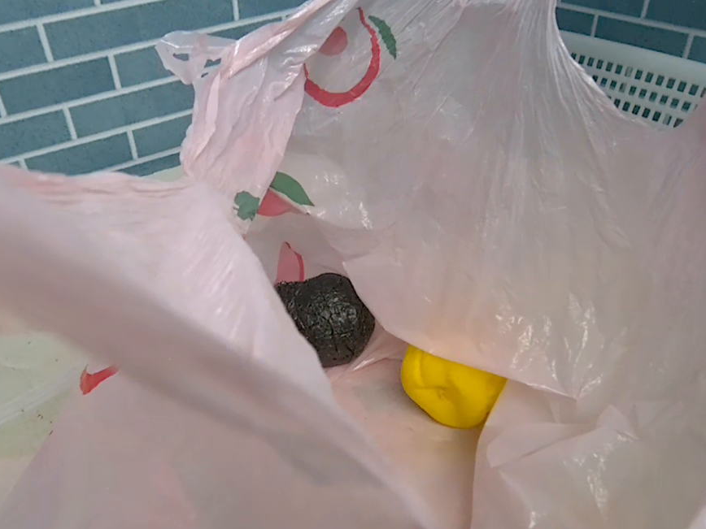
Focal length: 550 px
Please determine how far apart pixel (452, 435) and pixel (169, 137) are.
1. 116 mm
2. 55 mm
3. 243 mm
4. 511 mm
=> 4
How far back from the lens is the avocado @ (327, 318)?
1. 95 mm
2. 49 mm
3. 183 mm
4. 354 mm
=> 4
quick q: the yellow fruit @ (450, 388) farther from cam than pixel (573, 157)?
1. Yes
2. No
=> 1
